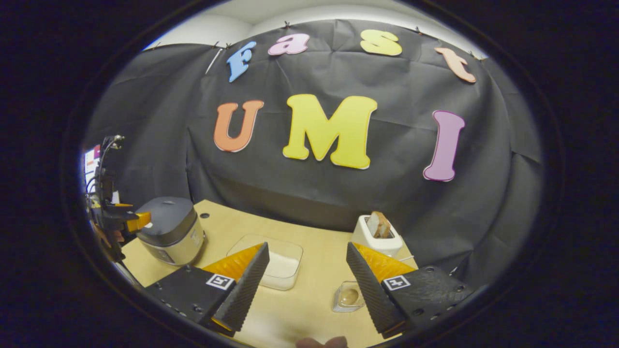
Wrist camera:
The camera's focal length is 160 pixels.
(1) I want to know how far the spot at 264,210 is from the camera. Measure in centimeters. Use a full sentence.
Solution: Measured from the camera, the spot at 264,210 is 79.1 cm away.
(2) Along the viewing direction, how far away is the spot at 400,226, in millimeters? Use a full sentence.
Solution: From the viewpoint of this photo, the spot at 400,226 is 623 mm away.
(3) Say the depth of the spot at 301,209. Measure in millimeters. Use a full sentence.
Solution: The z-distance from the camera to the spot at 301,209 is 714 mm.
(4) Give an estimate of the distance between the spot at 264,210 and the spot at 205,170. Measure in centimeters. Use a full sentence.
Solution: The Euclidean distance from the spot at 264,210 to the spot at 205,170 measures 51.9 cm.
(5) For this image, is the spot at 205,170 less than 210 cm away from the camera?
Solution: Yes
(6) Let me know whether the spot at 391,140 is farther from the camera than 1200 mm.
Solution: No
